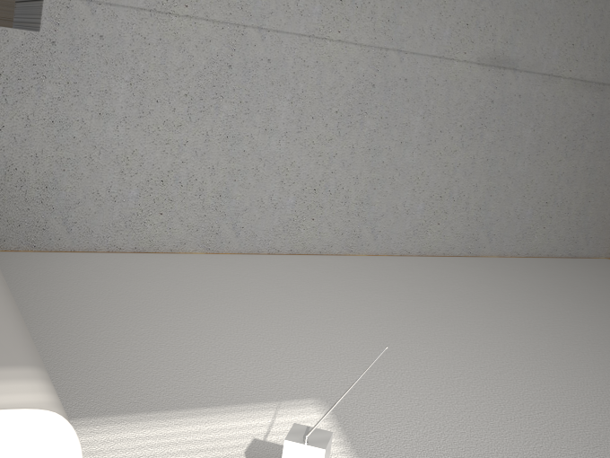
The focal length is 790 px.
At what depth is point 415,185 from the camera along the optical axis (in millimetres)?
4686

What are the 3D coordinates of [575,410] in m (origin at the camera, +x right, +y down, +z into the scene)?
(0.91, 0.60, 2.74)

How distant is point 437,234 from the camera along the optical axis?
15.9 ft

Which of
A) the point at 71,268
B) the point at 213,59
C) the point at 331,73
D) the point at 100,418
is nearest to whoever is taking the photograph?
the point at 100,418

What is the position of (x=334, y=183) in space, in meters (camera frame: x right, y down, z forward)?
(0.16, -0.25, 4.42)

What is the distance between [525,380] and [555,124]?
2594mm

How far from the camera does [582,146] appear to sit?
5.26 metres

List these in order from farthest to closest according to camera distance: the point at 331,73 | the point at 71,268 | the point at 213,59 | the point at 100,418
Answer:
the point at 331,73
the point at 213,59
the point at 71,268
the point at 100,418

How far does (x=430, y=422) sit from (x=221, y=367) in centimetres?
69

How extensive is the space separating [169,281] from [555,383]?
1.65 meters

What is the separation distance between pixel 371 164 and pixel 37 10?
1972mm

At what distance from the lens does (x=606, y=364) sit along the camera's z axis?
328 cm

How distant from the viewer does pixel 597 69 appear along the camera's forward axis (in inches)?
203

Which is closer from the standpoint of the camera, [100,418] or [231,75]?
[100,418]

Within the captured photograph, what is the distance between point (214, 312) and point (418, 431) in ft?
3.62

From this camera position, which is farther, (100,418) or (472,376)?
(472,376)

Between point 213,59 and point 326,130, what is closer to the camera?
point 213,59

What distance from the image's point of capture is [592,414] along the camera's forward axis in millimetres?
2735

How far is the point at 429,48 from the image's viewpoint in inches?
177

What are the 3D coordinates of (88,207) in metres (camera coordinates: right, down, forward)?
(-1.04, -0.10, 3.80)

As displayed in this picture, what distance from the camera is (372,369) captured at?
2.85 metres

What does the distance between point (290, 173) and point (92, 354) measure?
6.19ft

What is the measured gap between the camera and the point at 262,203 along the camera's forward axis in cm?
424
